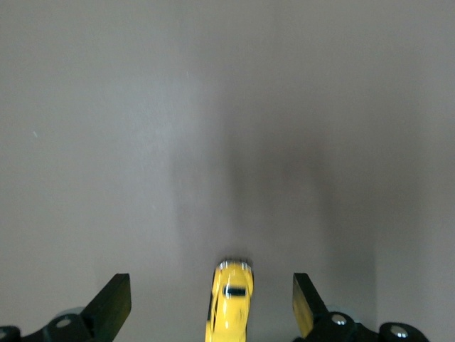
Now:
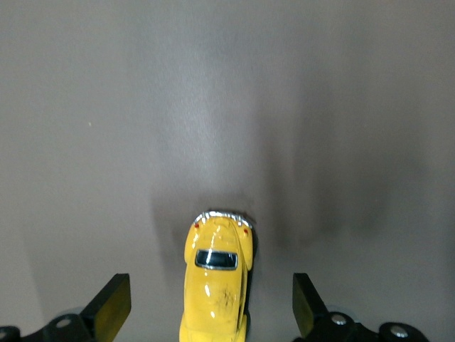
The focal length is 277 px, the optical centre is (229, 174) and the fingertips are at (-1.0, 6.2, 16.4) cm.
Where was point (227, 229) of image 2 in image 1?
[239, 271]
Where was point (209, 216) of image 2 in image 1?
[227, 263]
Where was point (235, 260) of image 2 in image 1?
[245, 291]
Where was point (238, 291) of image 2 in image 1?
[247, 308]
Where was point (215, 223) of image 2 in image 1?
[231, 267]
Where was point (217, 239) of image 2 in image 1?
[232, 277]
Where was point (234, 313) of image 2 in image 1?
[244, 324]
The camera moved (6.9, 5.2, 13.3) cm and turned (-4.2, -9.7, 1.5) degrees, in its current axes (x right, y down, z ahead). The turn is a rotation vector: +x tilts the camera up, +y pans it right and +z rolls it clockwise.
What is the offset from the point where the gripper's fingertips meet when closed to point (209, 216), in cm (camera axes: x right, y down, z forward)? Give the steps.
Match in image 1: (227, 263)
Lens distortion: small
Corrected for the turn = (227, 263) rotated by (4.2, 9.7, -1.5) degrees = (276, 242)
Parallax in x = 276 − 209 = 67 px
Pixels from centre = 276 − 229 = 47 px
Depth = (focal length × move right − pixels from centre × move ahead) / parallax = (277 × 6.9 − 47 × 13.3) / 67 = (1911.3 − 625.1) / 67 = 1286.2 / 67 = 19.2 cm
Right of the camera = (x − centre x) × depth / focal length = (209 − 229) × 19.2 / 277 = -1.4 cm
Down from the camera = (y − centre y) × depth / focal length = (216 − 174) × 19.2 / 277 = 2.9 cm
Offset = (right, down, depth) − fingertips = (-1.4, 2.9, 19.2) − (-1.0, 6.2, 16.4) = (-0.4, -3.3, 2.8) cm
Would the fingertips close on that exact spot? no
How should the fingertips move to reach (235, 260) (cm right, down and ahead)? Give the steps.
Match in image 1: (245, 291)
Lens distortion: small
Corrected for the turn = (245, 291) rotated by (4.2, 9.7, -1.5) degrees = (295, 269)
Parallax in x = 295 − 235 = 60 px
Pixels from centre = 295 − 229 = 66 px
Depth = (focal length × move right − pixels from centre × move ahead) / parallax = (277 × 6.9 − 66 × 13.3) / 60 = (1911.3 − 877.8) / 60 = 1033.5 / 60 = 17.2 cm
Right of the camera = (x − centre x) × depth / focal length = (235 − 229) × 17.2 / 277 = 0.4 cm
Down from the camera = (y − centre y) × depth / focal length = (260 − 174) × 17.2 / 277 = 5.3 cm
Offset = (right, down, depth) − fingertips = (0.4, 5.3, 17.2) − (-1.0, 6.2, 16.4) = (1.4, -0.9, 0.8) cm
Would the fingertips close on that exact spot? maybe
